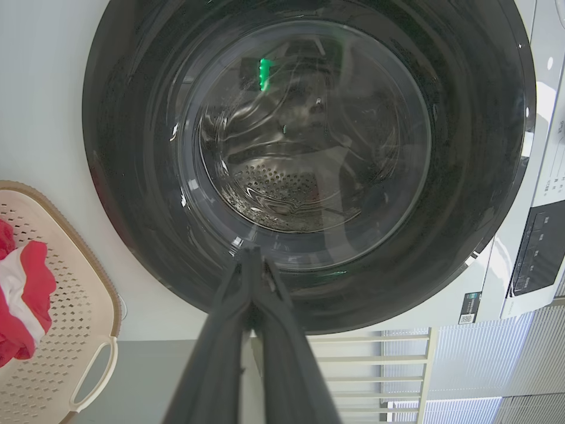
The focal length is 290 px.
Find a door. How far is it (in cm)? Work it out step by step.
Location: (472, 176)
Opposite edges: (89, 167), (524, 167)
Size in the image = 524 - 89 = 435 px
True size ≈ 44.5 cm
Distance = focal length * true size / size in the image = 290 * 44.5 / 435 = 29.7 cm
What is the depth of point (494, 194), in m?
0.281
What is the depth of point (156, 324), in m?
0.493
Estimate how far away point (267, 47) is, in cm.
28.6
